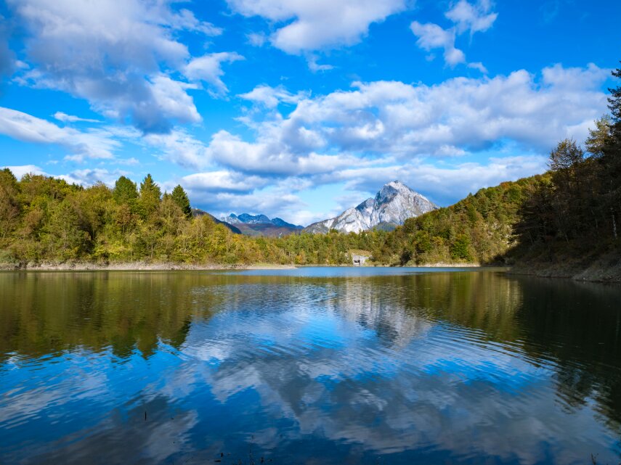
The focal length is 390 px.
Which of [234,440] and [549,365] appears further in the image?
[549,365]

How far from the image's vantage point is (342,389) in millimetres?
10975

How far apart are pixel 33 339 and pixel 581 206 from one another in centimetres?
6926

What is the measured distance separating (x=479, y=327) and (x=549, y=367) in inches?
289

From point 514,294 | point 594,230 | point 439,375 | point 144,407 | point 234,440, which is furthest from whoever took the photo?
point 594,230

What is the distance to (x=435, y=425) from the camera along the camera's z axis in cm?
850

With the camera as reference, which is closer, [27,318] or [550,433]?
[550,433]

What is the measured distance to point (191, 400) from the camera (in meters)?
10.0

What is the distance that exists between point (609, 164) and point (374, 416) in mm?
45923

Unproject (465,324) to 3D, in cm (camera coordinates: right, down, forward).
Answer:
(850, 506, 2100)

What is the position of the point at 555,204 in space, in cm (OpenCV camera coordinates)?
(4096, -469, 6397)

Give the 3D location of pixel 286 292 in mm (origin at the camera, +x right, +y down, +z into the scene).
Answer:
(-2480, 6263, 39925)

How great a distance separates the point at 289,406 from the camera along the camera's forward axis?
31.7 ft

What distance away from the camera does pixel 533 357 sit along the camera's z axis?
46.3ft

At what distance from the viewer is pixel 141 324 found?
2051 centimetres

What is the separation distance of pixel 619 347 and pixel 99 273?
84.0 m

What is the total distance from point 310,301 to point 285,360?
1846 cm

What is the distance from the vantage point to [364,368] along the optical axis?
1306 centimetres

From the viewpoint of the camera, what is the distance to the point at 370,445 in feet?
24.8

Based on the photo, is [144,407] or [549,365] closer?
[144,407]

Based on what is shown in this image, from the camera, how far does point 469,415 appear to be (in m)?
9.04

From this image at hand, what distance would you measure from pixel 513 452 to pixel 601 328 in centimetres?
1526

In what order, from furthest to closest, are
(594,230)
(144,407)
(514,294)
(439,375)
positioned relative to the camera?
1. (594,230)
2. (514,294)
3. (439,375)
4. (144,407)
